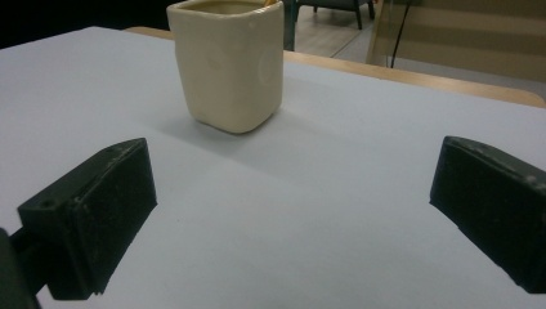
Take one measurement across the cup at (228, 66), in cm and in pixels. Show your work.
True size ~ 9.7 cm
Opposite edges: (178, 66), (282, 66)
Size in pixels = 282 - 178 = 104 px
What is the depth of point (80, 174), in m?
0.065
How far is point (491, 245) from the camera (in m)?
0.066
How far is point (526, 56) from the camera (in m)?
1.211
